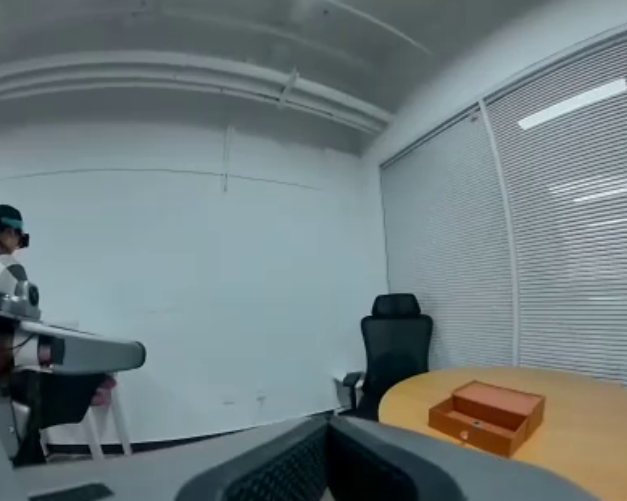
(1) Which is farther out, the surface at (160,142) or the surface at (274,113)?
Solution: The surface at (274,113), I'd say.
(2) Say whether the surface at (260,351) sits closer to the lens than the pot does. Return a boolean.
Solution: I don't see any pot in this image.
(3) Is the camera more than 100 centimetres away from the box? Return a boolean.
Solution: False
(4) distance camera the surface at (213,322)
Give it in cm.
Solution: Somewhere near 178 centimetres.
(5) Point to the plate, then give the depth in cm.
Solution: I can't see the plate here.
